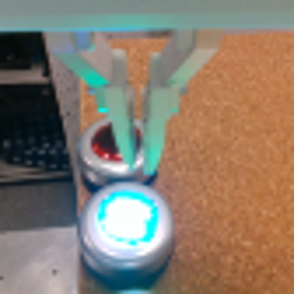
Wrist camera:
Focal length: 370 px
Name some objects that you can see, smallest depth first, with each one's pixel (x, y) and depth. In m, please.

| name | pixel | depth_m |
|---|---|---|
| silver round push light | [124, 229] | 0.245 |
| silver round push light | [99, 159] | 0.289 |
| black keyboard | [33, 141] | 1.687 |

